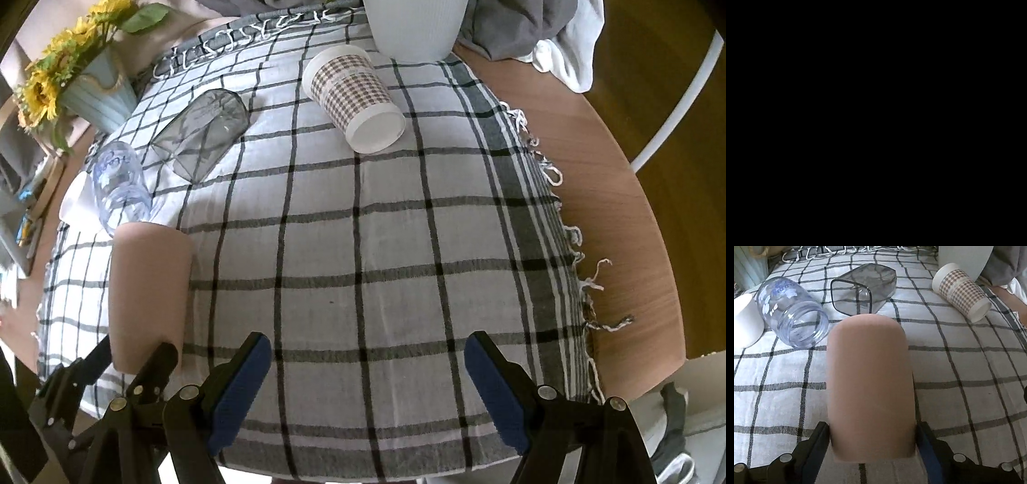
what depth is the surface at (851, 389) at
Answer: 10 cm
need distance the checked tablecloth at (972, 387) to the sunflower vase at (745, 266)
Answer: 53 cm
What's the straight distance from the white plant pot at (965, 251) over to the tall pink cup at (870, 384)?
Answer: 38 cm
